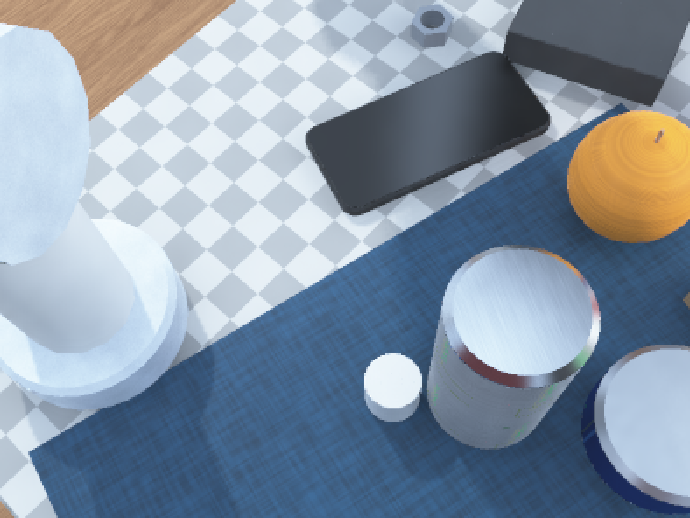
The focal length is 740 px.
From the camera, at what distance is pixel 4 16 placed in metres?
1.856

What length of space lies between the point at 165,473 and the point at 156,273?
0.114 m

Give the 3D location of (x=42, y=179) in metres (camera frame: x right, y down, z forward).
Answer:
(-0.116, -0.030, 0.283)

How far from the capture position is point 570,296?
12.33 inches

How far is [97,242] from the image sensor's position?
368 mm

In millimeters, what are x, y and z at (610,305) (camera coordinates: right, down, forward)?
(157, 28, 441)

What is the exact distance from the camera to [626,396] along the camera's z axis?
380mm

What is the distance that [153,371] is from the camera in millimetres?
418

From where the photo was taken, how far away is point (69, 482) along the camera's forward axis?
407 mm

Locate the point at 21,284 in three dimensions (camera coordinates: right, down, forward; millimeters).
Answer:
(-146, 12, 329)

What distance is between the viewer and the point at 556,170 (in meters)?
0.486

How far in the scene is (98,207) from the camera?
49.1 cm

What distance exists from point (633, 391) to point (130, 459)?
27.7 centimetres

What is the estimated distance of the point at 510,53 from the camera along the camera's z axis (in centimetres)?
52.2
